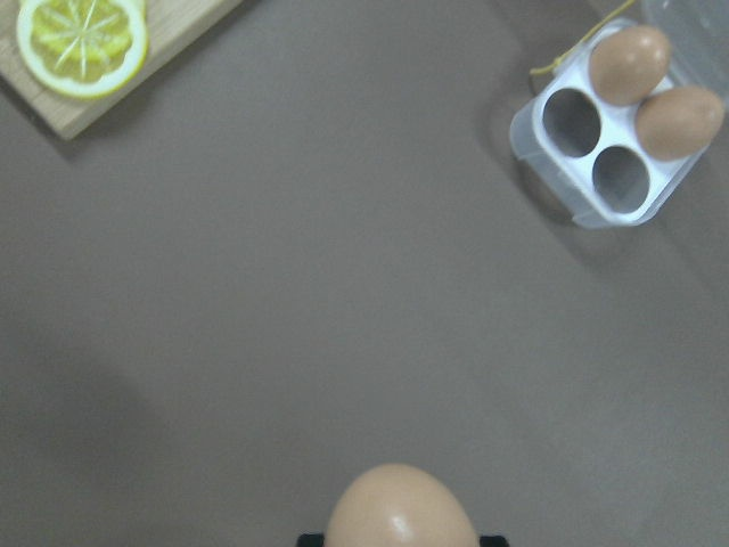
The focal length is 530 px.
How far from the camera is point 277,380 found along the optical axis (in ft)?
0.991

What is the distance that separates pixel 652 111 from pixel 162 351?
317 mm

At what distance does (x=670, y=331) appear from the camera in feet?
1.199

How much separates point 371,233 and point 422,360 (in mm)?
83

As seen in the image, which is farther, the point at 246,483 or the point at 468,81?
the point at 468,81

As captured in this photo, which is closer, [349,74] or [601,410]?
[349,74]

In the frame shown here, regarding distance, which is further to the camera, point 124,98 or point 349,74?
point 349,74

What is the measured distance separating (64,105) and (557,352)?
317mm

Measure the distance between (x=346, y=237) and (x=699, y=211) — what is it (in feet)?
0.842

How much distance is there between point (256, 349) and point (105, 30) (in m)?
0.181

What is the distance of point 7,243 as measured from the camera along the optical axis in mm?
272

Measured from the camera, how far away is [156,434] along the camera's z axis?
28.6 centimetres

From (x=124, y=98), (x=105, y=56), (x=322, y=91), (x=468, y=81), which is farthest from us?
(x=468, y=81)

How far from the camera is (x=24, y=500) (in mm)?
270

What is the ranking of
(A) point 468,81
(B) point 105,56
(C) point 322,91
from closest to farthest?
(B) point 105,56, (C) point 322,91, (A) point 468,81

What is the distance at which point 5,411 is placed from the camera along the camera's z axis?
0.270 metres

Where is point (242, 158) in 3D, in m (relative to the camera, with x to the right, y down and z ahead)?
(-0.070, -0.067, 0.302)

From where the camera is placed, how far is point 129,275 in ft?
0.937

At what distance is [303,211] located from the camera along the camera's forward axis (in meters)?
0.309

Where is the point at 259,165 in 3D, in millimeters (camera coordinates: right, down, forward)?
(-61, -64, 304)

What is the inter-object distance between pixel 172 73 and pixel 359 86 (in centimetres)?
10.6

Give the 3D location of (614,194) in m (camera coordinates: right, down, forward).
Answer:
(0.164, -0.054, 0.347)

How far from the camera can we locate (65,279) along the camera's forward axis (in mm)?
278
